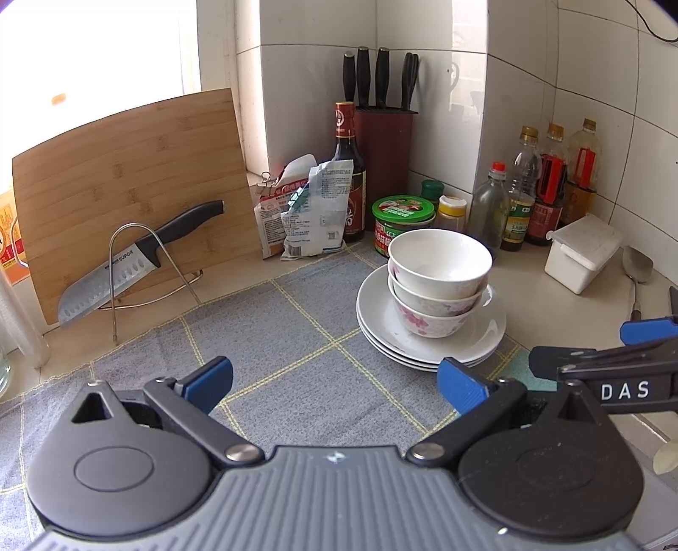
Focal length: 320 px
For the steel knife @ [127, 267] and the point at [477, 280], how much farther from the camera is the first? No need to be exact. Approx. 3in.
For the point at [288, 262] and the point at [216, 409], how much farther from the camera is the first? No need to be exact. Approx. 9in.
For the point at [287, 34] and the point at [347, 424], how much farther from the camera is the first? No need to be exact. Approx. 5in.
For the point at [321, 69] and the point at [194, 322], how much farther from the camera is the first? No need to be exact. Approx. 3in.
